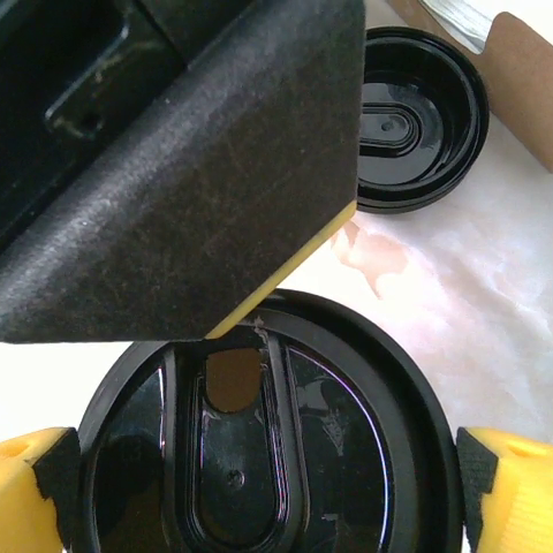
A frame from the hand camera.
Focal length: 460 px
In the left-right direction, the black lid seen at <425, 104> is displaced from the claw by 8.2 centimetres to the right.
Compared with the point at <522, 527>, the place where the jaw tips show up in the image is higher.
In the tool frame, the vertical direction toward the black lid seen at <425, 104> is up.
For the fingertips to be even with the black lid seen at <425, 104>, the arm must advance 17.9 centimetres.
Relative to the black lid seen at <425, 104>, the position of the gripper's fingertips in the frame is lower.
